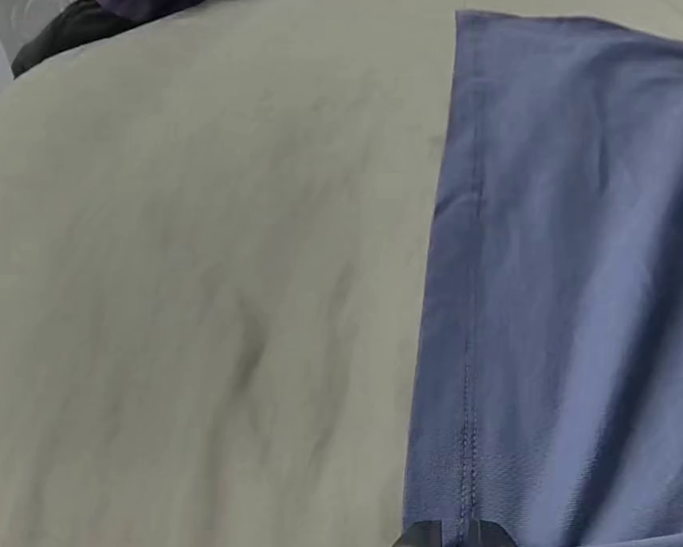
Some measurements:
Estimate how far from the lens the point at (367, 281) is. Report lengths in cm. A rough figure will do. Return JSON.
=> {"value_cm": 17}
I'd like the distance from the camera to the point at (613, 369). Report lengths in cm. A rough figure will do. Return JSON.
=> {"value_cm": 12}
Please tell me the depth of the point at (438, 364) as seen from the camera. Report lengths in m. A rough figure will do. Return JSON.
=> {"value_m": 0.14}
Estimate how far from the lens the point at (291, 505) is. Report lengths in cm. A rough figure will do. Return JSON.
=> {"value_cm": 12}
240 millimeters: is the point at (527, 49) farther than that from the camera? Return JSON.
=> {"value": true}
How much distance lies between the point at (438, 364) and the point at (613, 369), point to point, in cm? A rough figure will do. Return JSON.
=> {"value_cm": 6}
